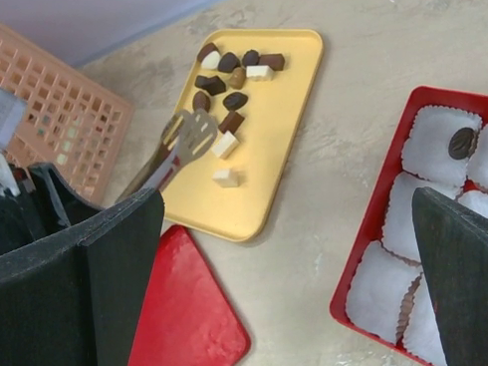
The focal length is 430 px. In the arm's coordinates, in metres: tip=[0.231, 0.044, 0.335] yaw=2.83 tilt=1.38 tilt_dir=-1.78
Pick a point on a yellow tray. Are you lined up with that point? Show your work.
Yellow tray: pixel (225, 211)
Spot straight below the gripper: (442, 303)
Gap right in the image ≈ -0.256 m
Gap up in the image ≈ 0.127 m
Image right, in the arm's axes = (cos(yaw), sin(yaw)) = (cos(2.83), sin(2.83)) = (-0.952, 0.307)
Image up, in the arm's axes = (-sin(yaw), cos(yaw)) = (-0.307, -0.952)
Move = gap right × image right + gap up × image up = -0.256 × (-0.952, 0.307) + 0.127 × (-0.307, -0.952) = (0.205, -0.199) m
Target = tip + move = (0.231, 0.044) + (0.205, -0.199) = (0.436, -0.155) m
Distance to move = √(0.205² + (-0.199)²) = 0.286 m
Lined up (within 0.02 m)? 0.286 ≥ 0.02, so no
